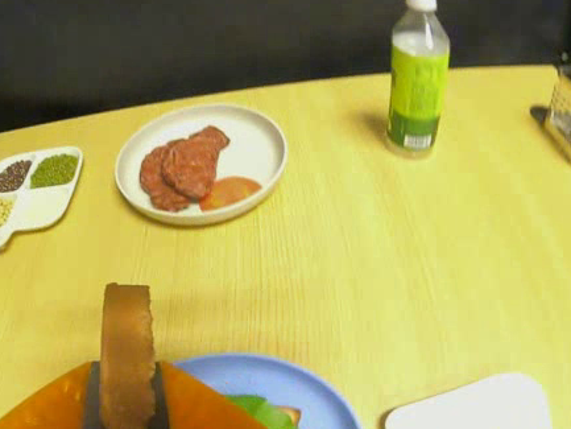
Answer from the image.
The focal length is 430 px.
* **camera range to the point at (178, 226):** 16.6 in
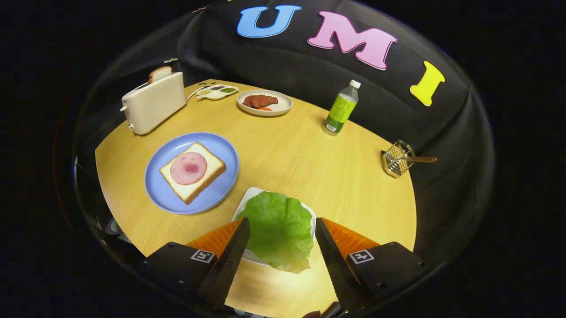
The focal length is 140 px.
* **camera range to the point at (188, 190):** 7.6 in
